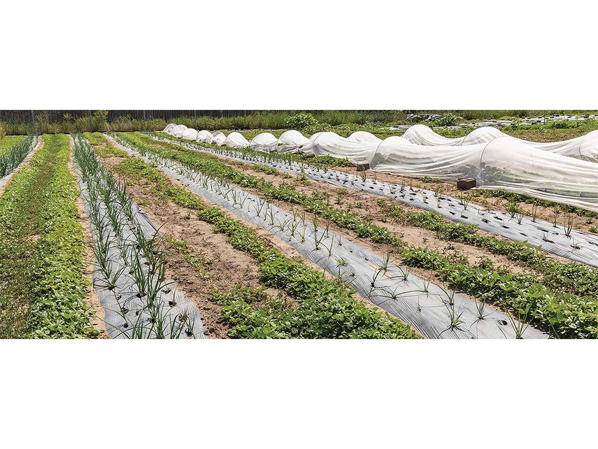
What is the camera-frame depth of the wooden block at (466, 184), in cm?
782.0
